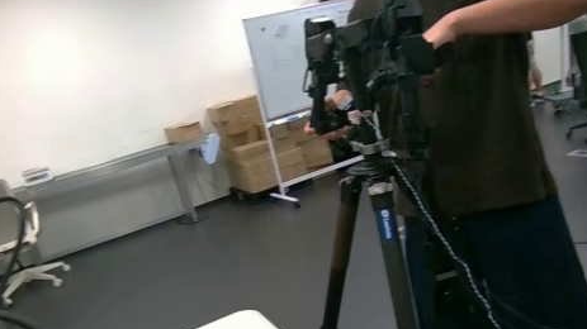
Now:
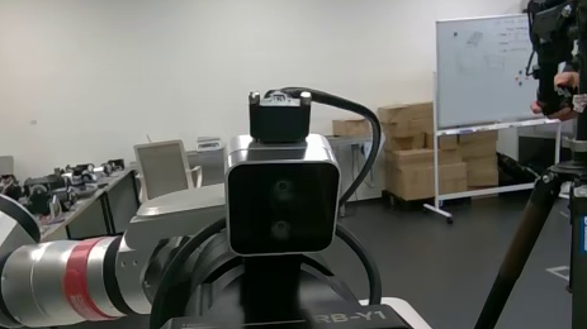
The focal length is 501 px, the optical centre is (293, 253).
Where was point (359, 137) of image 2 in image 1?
[194, 141]
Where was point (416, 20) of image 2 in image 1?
[224, 19]
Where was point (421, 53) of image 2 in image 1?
[236, 50]
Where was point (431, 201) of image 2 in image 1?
[277, 190]
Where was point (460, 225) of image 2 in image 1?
[307, 208]
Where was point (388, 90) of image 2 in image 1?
[212, 90]
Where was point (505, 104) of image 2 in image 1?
hidden
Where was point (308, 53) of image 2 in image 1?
[123, 65]
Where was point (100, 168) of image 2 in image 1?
out of view
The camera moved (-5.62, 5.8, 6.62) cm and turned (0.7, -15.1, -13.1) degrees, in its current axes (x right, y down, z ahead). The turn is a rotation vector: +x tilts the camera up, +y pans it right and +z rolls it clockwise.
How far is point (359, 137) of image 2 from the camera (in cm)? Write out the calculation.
In image 1: (194, 141)
Lens distortion: small
Corrected for the turn = (194, 141) rotated by (-0.7, 15.1, 13.1) degrees = (353, 144)
Shift in y = 144 - 137 = 7 px, too small to triangulate
Depth by eye ≈ 488.0 cm
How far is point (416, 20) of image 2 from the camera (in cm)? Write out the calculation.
In image 1: (224, 19)
Lens distortion: small
Corrected for the turn = (224, 19) rotated by (-0.7, 15.1, 13.1) degrees = (410, 29)
Shift in y = 29 - 20 = 9 px, too small to triangulate
Depth by eye ≈ 484.0 cm
